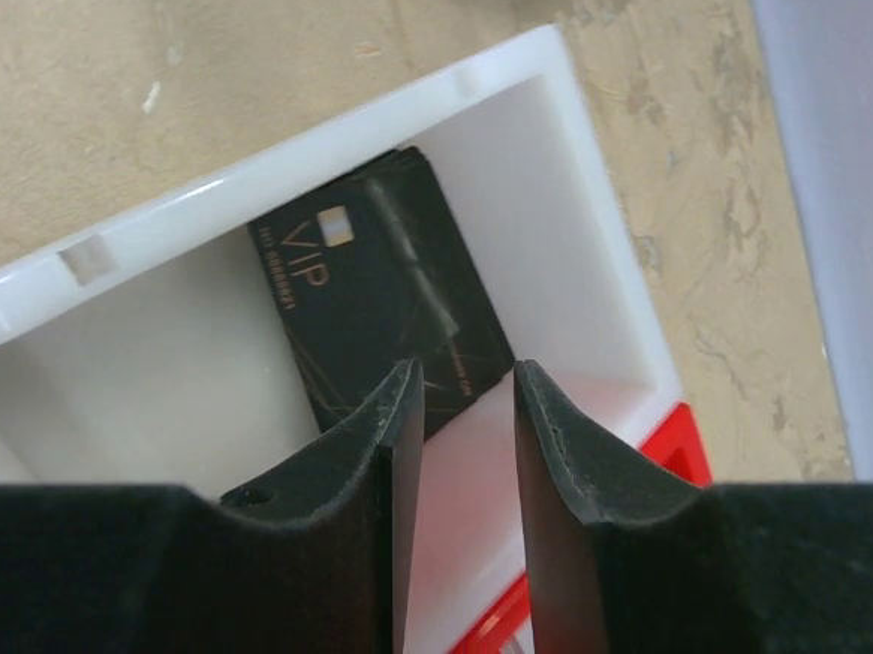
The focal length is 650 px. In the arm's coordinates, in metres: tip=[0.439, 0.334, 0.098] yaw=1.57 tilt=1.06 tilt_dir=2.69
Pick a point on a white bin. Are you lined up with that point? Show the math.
White bin: at (322, 145)
Going straight down, the gripper lands at: (337, 355)
Error right in the picture ≈ -0.035 m
Error up in the picture ≈ 0.047 m
Picture right, in the arm's axes = (cos(yaw), sin(yaw)) = (cos(1.57), sin(1.57)) = (0.001, 1.000)
Picture up, in the arm's axes = (-sin(yaw), cos(yaw)) = (-1.000, 0.001)
Move = error right * picture right + error up * picture up = -0.035 * (0.001, 1.000) + 0.047 * (-1.000, 0.001) = (-0.047, -0.035) m
New position = tip + move = (0.439, 0.334) + (-0.047, -0.035) = (0.392, 0.299) m
Length of the move = sqrt((-0.047)^2 + (-0.035)^2) = 0.059 m
Lined up (within 0.02 m)? 0.059 >= 0.02, so no
